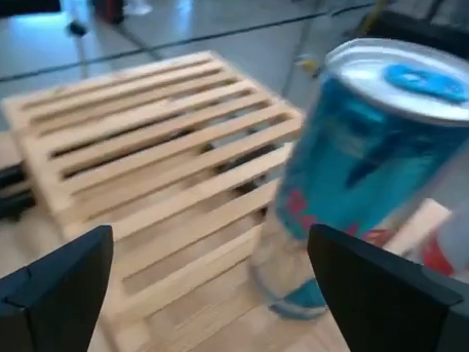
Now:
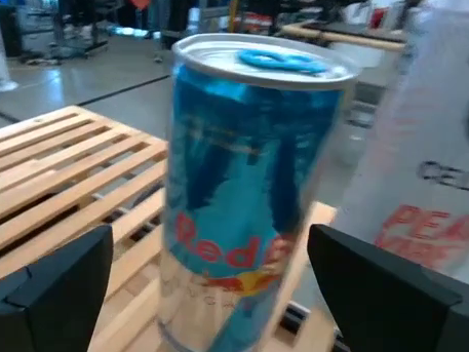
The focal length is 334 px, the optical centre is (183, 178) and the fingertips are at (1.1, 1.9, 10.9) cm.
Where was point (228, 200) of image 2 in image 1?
[341, 191]
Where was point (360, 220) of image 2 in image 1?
[468, 232]
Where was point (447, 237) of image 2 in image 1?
out of view
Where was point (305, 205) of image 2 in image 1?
[411, 208]
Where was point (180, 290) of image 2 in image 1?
[276, 245]
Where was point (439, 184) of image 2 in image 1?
out of view
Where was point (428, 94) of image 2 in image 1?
out of view
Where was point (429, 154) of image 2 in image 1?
out of view
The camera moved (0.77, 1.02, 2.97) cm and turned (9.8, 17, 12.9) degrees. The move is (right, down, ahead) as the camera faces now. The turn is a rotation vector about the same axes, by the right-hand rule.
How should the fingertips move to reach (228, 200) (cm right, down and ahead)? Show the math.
In image 1: (341, 191)
Lens distortion: small
Corrected for the turn = (341, 191) rotated by (-9.8, -17, -12.9) degrees = (239, 223)
Parallax in y = 223 − 200 = 23 px
Pixels from centre = 223 − 178 = 45 px
Depth = (focal length × move down − pixels from centre × move ahead) / parallax = (334 × 1.02 − 45 × 2.97) / 23 = (340.68 − 133.65) / 23 = 207.03 / 23 = 9.0 cm
Right of the camera = (x − centre x) × depth / focal length = (228 − 183) × 9.0 / 334 = 1.2 cm
Down from the camera = (y − centre y) × depth / focal length = (200 − 178) × 9.0 / 334 = 0.6 cm
Offset = (right, down, depth) − fingertips = (1.2, 0.6, 9.0) − (1.1, 1.9, 10.9) = (0.1, -1.3, -1.9) cm
Between the fingers? no
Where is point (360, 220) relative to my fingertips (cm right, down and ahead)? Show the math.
In image 1: (468, 232)
Lens distortion: small, but there's too little parallax to triangulate reliably
Depth ≈ 14.5 cm
Right of the camera = (x − centre x) × depth / focal length = (360 − 183) × 14.5 / 334 = 7.7 cm
Down from the camera = (y − centre y) × depth / focal length = (220 − 178) × 14.5 / 334 = 1.8 cm
Offset = (right, down, depth) − fingertips = (7.7, 1.8, 14.5) − (1.1, 1.9, 10.9) = (6.6, -0.1, 3.6) cm
Between the fingers? no
